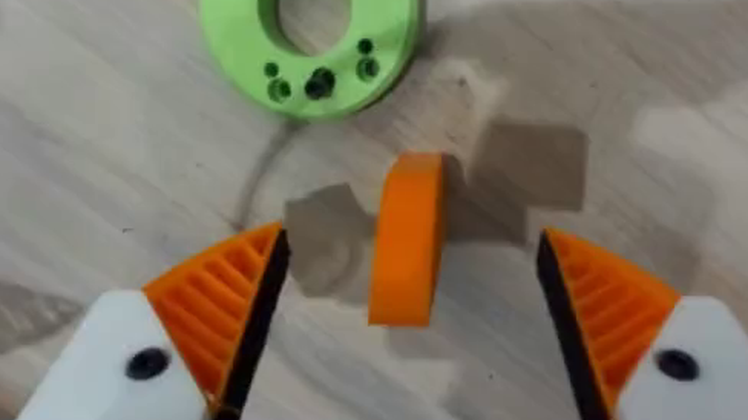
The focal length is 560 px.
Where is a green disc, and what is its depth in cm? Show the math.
Pixel: (311, 88)
Endpoints: (206, 35), (417, 35)
Span in the image = 417 - 206 = 211 px
Real span ≈ 8.6 cm
Depth = focal length · real span / span in the image = 560 · 8.6 / 211 = 22.8 cm
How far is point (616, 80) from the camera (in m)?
0.230
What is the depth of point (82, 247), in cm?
28.6
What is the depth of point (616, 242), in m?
0.249
